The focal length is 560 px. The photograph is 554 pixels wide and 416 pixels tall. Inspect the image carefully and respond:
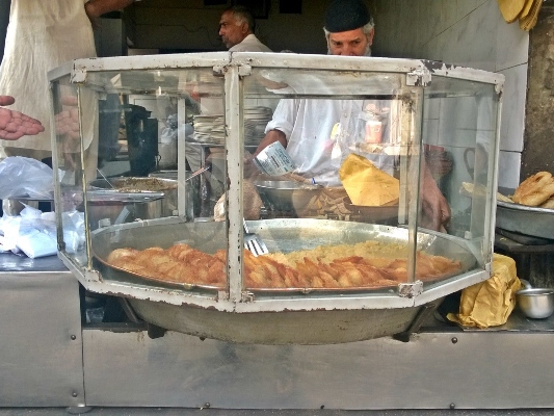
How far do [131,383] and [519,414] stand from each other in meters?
1.38

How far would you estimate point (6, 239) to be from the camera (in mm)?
2110

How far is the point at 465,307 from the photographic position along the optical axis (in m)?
2.00

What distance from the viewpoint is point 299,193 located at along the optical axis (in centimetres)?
191

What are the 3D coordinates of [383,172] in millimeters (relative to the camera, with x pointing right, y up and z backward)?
(344, 117, -1806)

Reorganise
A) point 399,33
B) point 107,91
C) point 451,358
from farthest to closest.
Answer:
point 399,33
point 451,358
point 107,91

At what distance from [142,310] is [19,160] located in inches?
46.3

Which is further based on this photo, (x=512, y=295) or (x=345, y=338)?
(x=512, y=295)

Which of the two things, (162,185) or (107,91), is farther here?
(162,185)

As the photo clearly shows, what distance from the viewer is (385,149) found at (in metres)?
1.76

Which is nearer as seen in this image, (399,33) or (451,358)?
(451,358)

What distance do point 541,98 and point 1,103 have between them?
8.22 ft

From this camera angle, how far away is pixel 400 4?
5755 millimetres

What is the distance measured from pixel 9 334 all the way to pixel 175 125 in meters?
0.92

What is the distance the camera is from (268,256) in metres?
1.71

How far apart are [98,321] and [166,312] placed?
1.62 ft

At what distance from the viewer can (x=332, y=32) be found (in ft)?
9.14

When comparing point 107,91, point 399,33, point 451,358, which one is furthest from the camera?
point 399,33

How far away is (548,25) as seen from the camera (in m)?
2.80

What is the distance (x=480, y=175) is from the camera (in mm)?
1842

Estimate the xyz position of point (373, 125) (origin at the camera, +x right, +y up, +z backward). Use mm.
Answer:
(319, 272, -1832)

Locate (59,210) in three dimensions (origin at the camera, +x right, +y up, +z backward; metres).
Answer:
(-0.75, -0.01, -1.93)

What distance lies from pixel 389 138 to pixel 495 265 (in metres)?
0.67
